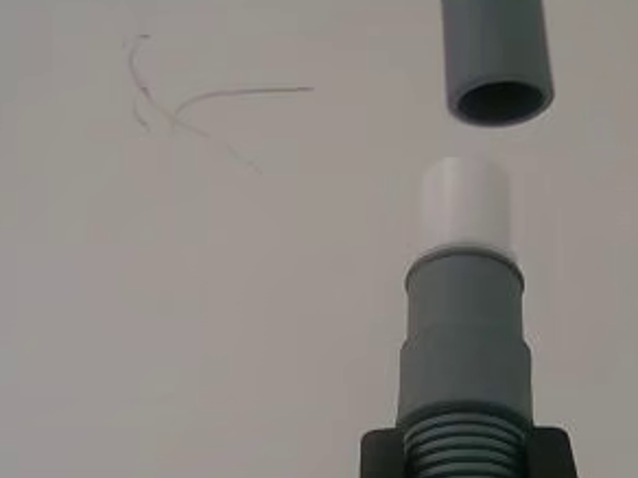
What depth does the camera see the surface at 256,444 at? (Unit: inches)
I'd say 18.7 inches.
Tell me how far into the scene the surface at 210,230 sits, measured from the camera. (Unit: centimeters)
Roughly 54.5 centimeters from the viewpoint.
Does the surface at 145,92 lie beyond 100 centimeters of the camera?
No
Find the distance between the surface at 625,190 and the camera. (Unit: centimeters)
Estimated at 53.8 centimeters.
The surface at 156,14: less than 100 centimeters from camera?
Yes
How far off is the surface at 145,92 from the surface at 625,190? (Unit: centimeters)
Estimated: 31.9 centimeters.
